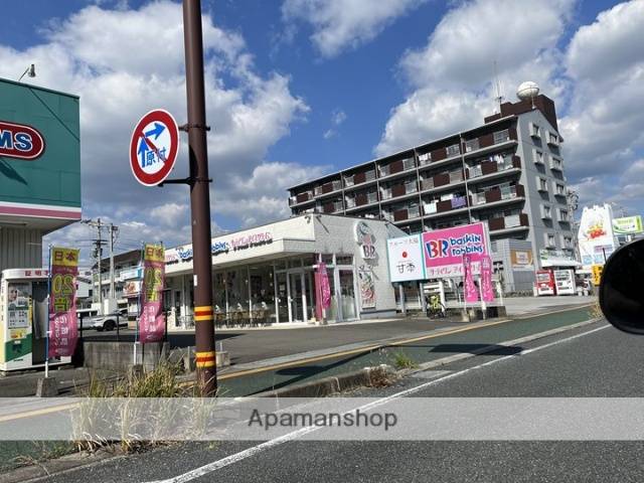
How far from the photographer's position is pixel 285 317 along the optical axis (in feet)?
85.5

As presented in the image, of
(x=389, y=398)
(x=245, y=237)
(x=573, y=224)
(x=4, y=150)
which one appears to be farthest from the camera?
(x=573, y=224)

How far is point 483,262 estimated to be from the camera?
23.6 m

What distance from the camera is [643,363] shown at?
8859 mm

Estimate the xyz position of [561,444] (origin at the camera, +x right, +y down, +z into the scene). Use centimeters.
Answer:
(211, 179, 480)

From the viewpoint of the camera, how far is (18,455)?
5.05m

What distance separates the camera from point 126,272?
4125 centimetres

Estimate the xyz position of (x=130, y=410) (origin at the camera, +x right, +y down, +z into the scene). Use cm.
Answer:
(-186, 163, 528)

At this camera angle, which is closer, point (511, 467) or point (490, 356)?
point (511, 467)

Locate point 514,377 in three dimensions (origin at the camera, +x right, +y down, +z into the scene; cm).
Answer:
(293, 207, 827)

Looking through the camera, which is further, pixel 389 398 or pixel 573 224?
pixel 573 224

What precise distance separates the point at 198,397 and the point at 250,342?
1103 cm

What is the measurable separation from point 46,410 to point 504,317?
19387 mm

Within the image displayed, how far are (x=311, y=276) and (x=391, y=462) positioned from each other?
20743mm

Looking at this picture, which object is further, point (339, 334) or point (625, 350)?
point (339, 334)

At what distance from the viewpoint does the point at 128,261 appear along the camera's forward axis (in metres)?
73.1

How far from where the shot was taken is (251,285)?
27.9m

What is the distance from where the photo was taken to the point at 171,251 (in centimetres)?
3172

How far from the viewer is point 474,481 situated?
3.97m

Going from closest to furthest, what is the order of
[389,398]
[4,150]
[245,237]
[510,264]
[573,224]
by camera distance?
[389,398]
[4,150]
[245,237]
[510,264]
[573,224]

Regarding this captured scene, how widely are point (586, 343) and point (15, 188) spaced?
13570mm

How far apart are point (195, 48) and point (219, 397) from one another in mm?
4562

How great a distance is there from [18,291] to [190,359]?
166 inches
